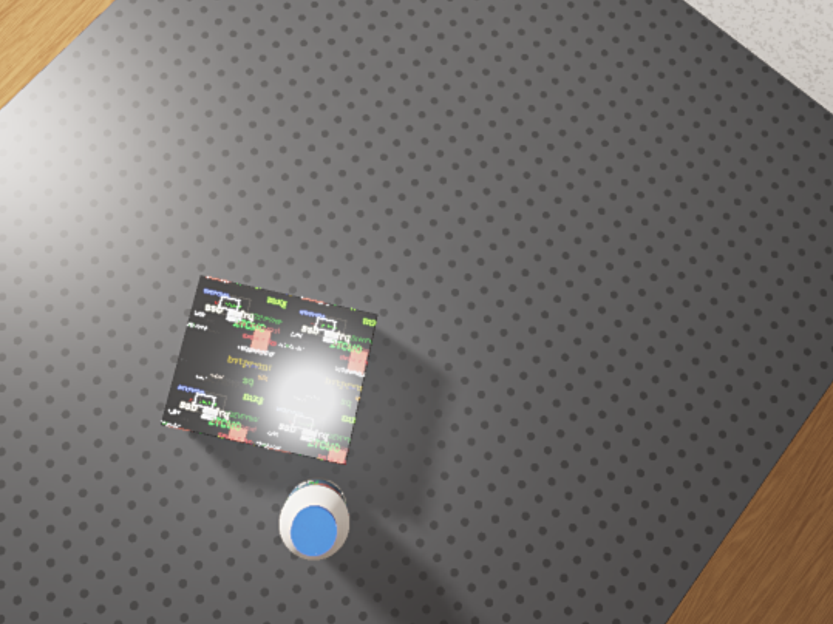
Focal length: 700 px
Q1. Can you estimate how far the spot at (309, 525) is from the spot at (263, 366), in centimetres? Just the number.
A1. 12.2

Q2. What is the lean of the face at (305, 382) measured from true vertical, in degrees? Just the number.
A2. 90

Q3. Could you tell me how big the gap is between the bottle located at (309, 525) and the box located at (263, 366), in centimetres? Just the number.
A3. 1.7

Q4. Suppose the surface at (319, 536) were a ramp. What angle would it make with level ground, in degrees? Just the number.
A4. 0

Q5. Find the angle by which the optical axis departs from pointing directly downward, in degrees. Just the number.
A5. 11

